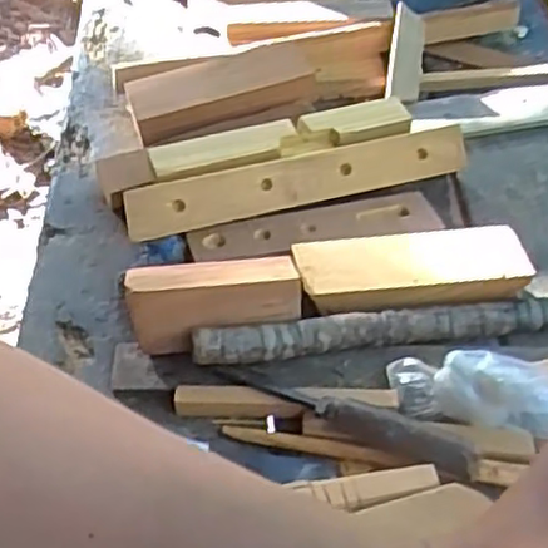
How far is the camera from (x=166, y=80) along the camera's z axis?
95.9 cm

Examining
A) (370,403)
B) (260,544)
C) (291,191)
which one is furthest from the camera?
(291,191)

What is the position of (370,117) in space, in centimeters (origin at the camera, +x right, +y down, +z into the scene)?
(10.5, -17.1, 92.8)

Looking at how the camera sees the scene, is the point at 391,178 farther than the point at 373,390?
Yes

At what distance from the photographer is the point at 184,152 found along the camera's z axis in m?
0.878

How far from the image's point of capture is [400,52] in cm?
101.7

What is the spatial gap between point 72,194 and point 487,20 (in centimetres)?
57.1

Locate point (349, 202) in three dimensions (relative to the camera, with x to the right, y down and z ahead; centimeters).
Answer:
(7.7, -7.4, 87.3)

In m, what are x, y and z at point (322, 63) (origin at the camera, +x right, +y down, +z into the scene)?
(0.059, -0.258, 1.037)

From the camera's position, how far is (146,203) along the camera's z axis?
2.703ft

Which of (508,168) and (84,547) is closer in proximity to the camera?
(84,547)

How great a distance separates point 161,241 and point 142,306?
113mm

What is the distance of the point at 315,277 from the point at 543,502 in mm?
548

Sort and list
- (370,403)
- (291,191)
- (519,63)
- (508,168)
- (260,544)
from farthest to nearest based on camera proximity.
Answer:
(519,63) > (508,168) > (291,191) > (370,403) > (260,544)

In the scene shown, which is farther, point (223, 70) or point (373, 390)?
point (223, 70)

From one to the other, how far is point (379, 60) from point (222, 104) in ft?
0.737

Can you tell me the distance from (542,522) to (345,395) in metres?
0.504

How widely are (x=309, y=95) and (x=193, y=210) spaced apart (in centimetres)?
23.5

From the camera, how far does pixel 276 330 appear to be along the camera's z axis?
0.739 metres

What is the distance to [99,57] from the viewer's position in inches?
43.74

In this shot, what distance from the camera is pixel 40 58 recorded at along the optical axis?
2077mm

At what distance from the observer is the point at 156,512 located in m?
0.241

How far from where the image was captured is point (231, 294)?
74.0cm
